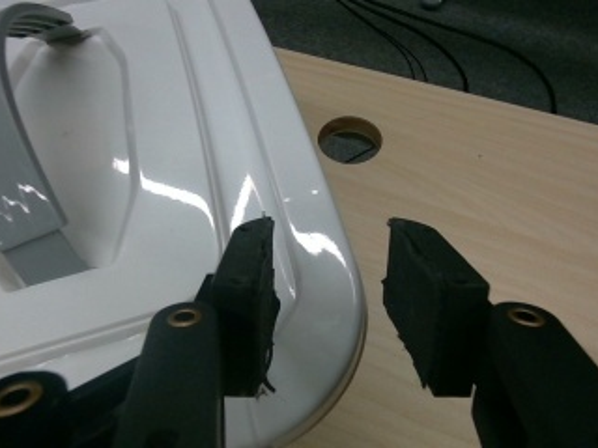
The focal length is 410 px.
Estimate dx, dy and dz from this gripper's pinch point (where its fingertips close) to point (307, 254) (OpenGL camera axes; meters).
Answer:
(-0.005, -0.003, -0.018)

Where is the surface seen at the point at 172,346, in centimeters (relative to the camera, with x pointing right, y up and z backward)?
(-1.9, -1.9, -6.2)

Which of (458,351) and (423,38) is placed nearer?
(458,351)

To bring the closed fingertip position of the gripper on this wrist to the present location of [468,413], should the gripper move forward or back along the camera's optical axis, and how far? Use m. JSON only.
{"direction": "forward", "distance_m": 0.105}

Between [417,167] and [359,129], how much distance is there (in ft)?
0.199

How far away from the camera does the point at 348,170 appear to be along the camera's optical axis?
1.003 ft

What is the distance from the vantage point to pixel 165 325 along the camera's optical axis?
0.067m

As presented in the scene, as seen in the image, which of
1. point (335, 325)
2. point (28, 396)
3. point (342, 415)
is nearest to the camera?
point (28, 396)

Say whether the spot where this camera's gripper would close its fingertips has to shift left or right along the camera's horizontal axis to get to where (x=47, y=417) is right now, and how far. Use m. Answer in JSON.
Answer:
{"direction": "left", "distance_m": 0.041}

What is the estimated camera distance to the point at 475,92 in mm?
1238

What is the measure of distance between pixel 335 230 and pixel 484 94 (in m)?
1.291

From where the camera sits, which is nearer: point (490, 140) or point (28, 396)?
point (28, 396)

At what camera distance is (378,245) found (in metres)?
0.272

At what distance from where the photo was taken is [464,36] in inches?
54.23

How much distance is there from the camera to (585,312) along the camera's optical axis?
0.242m

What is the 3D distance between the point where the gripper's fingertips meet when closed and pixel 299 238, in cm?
2.5

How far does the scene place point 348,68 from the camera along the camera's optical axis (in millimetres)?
366

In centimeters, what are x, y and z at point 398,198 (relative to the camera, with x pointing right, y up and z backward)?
(7.1, 1.8, -29.1)

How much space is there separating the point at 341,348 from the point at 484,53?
58.38 inches

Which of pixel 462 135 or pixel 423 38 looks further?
pixel 423 38

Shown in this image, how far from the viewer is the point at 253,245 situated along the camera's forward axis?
0.291 ft

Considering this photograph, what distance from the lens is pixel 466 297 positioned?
7.2cm

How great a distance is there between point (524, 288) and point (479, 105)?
0.526ft

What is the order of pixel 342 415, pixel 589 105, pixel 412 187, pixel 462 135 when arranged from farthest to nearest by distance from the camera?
1. pixel 589 105
2. pixel 462 135
3. pixel 412 187
4. pixel 342 415

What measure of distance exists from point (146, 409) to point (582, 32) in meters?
1.761

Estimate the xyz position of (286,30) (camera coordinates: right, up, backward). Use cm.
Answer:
(-4.3, 69.1, -144.6)
